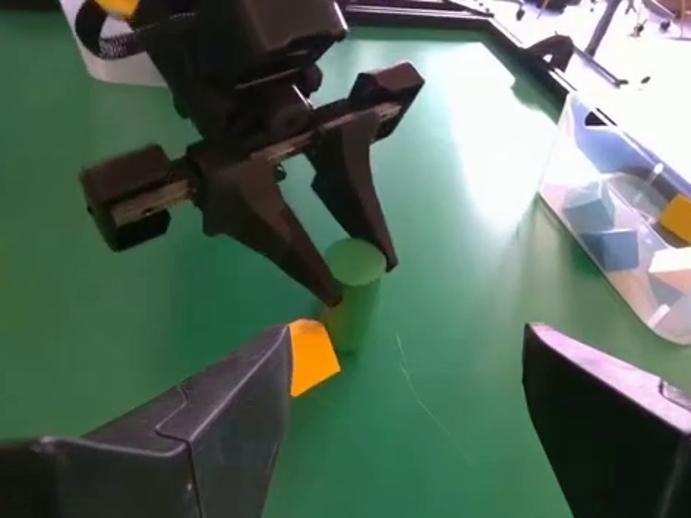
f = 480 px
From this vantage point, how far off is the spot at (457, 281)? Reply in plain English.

Somewhere near 320 millimetres.

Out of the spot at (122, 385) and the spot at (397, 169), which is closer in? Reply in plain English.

Pretty sure it's the spot at (122, 385).

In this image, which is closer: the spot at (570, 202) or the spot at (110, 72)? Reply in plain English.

The spot at (570, 202) is in front.

